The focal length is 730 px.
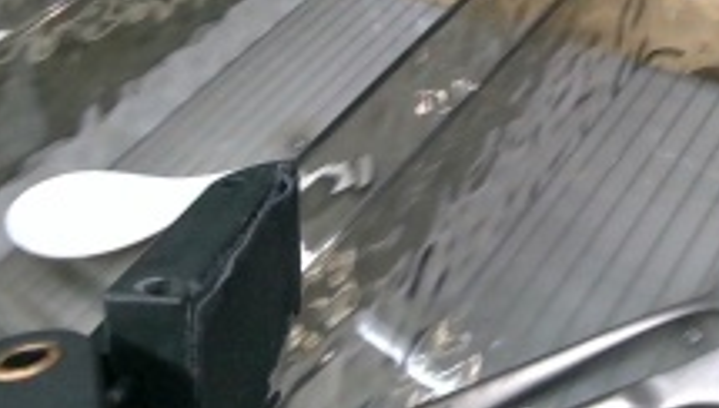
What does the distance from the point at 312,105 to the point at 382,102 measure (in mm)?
117

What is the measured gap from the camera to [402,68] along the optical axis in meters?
0.23

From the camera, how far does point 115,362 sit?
0.233ft

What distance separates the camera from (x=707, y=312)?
0.23 metres

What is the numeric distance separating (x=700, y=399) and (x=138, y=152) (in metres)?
0.26

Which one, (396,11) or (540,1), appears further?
(396,11)

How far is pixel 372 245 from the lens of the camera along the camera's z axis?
20.3 centimetres

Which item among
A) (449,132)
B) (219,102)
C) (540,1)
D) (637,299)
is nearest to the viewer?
(449,132)

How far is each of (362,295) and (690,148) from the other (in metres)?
0.15

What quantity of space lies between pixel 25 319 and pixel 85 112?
103 mm

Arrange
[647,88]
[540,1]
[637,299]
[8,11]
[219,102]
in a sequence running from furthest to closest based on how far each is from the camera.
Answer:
[219,102], [8,11], [647,88], [540,1], [637,299]

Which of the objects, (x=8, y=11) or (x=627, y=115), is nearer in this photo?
(x=627, y=115)

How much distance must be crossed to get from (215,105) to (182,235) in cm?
28.5

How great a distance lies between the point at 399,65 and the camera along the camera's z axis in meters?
0.23

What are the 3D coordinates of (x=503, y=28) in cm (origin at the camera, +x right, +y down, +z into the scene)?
(5.4, -6.5, 26.2)

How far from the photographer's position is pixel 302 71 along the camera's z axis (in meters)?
0.36

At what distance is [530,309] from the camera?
24.5cm

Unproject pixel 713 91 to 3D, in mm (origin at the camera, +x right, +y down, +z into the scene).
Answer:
(149, -47, 286)

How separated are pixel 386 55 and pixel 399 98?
0.412 feet

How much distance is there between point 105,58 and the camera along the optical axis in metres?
0.35

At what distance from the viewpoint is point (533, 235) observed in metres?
0.26

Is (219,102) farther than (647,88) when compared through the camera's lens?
Yes

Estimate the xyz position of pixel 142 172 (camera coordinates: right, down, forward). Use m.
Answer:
(-0.095, -0.015, 0.338)
